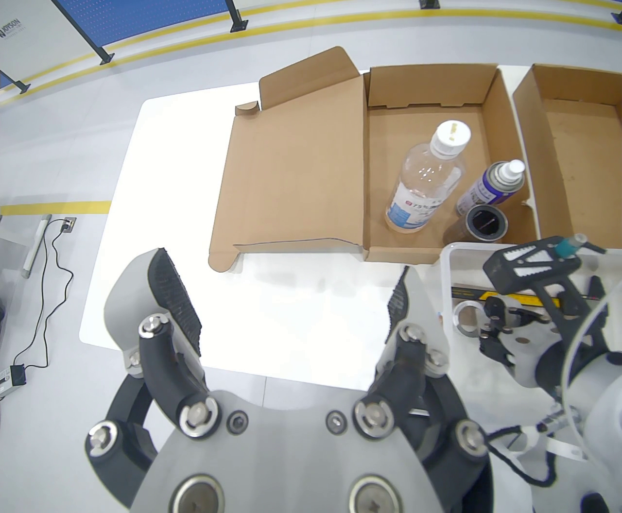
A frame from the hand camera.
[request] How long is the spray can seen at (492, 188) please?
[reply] 10.5 centimeters.
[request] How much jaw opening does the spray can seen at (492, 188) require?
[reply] 4.2 centimeters.
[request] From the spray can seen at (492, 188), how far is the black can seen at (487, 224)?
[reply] 4.7 centimeters.
